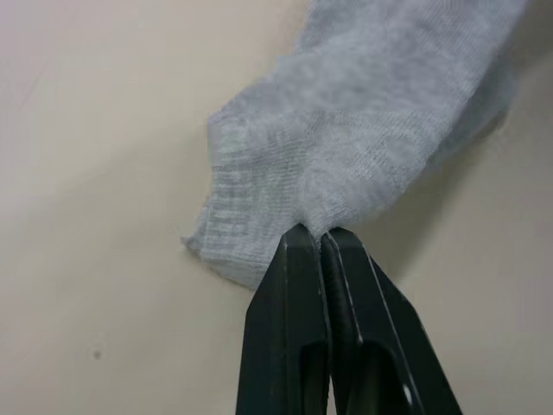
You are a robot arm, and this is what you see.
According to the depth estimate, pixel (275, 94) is 13.8 cm from the camera.
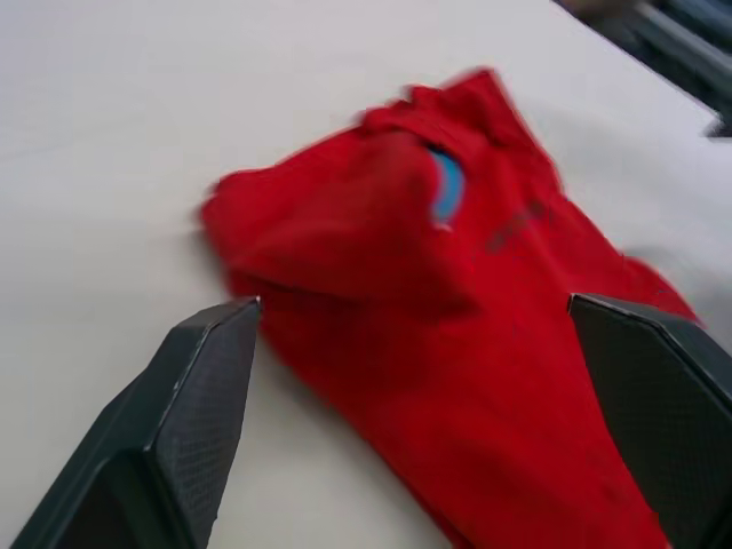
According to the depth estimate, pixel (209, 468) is 7.0 cm from the camera.
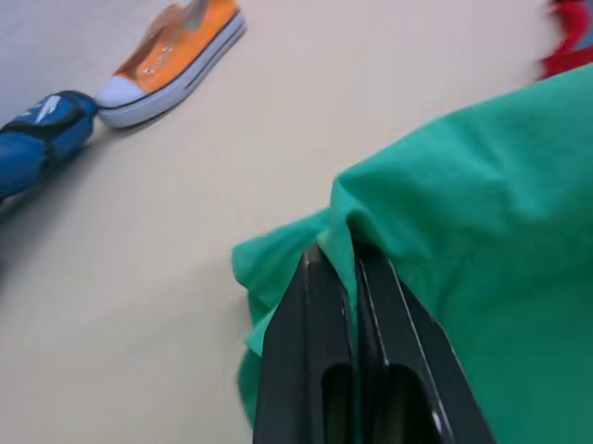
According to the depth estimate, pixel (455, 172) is 8.1 cm from the camera.
